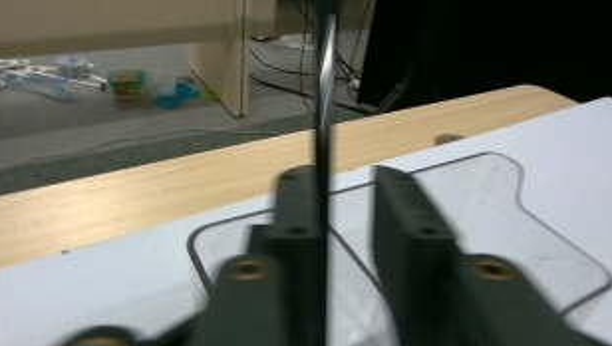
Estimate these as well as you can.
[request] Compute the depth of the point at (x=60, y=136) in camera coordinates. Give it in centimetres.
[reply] 156.5cm
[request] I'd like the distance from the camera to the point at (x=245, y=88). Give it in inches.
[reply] 67.3in
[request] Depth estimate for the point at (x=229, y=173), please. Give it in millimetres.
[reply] 356mm
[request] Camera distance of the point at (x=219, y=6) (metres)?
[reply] 1.486m
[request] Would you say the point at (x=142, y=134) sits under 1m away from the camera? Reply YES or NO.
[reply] NO
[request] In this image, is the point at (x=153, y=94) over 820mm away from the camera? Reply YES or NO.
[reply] YES
